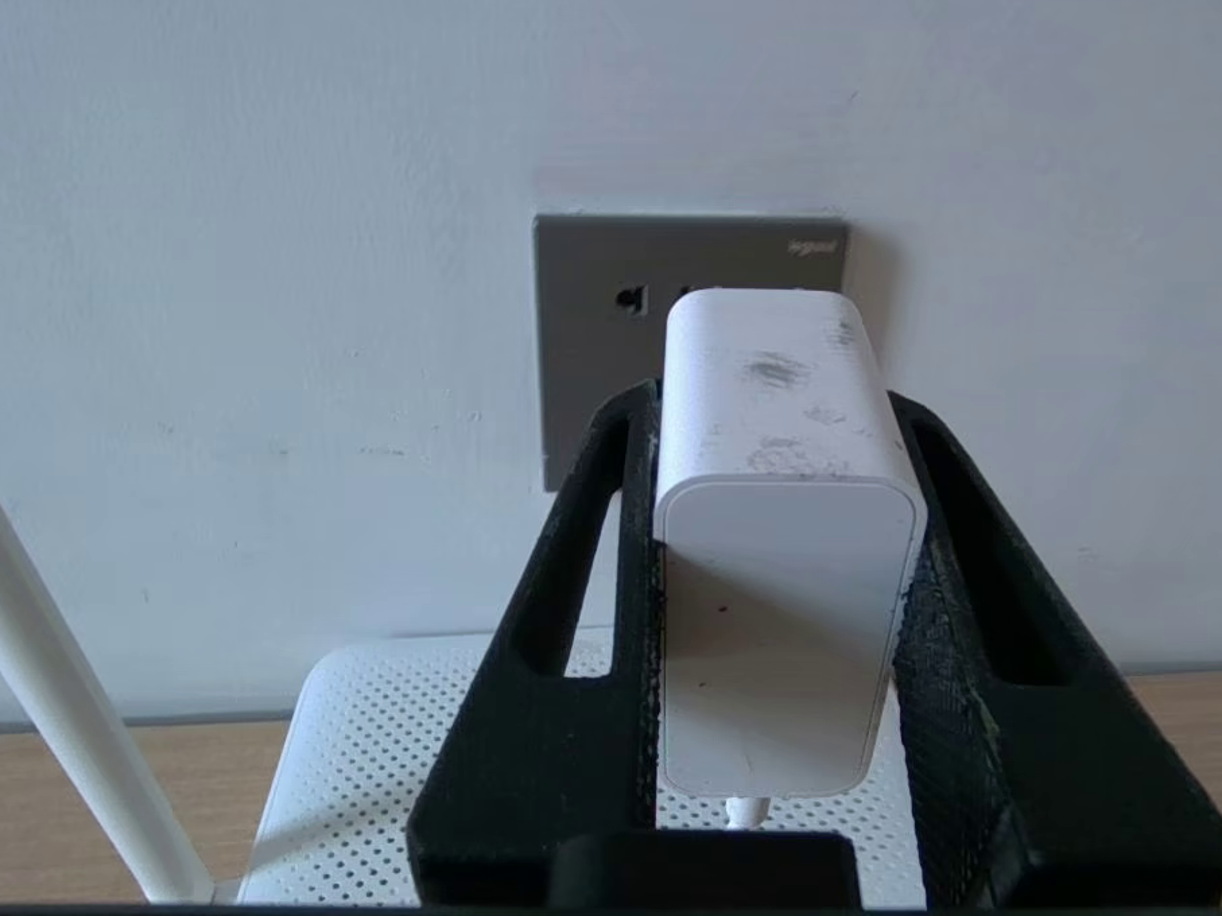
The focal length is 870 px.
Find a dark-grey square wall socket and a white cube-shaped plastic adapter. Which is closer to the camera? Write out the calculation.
Dark-grey square wall socket: at (601, 334), depth: about 25.4 cm
White cube-shaped plastic adapter: at (786, 551), depth: about 10.2 cm
Depths: 10.2 < 25.4
Answer: white cube-shaped plastic adapter
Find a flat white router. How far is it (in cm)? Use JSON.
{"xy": [368, 768], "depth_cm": 28.8}
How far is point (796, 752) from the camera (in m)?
0.12
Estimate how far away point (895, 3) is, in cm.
22.1
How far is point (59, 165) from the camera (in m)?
0.22
